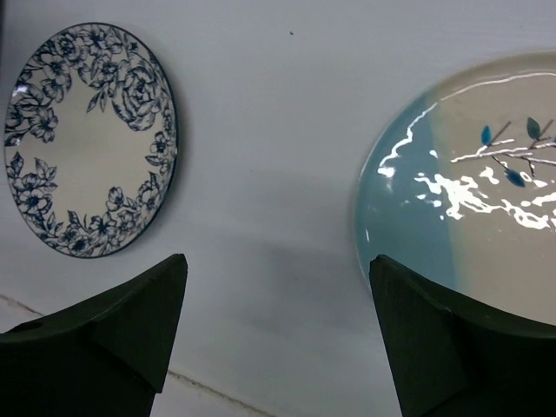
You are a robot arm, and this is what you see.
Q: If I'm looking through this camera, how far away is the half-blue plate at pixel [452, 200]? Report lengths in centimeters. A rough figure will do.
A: 23 cm.
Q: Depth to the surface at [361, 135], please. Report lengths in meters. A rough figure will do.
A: 0.25 m.
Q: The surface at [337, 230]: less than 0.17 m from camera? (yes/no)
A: No.
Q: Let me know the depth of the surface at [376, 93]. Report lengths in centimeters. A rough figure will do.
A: 25 cm.
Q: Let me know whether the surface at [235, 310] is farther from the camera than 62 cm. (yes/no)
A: No.
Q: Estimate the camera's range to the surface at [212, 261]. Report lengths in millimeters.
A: 295 mm.
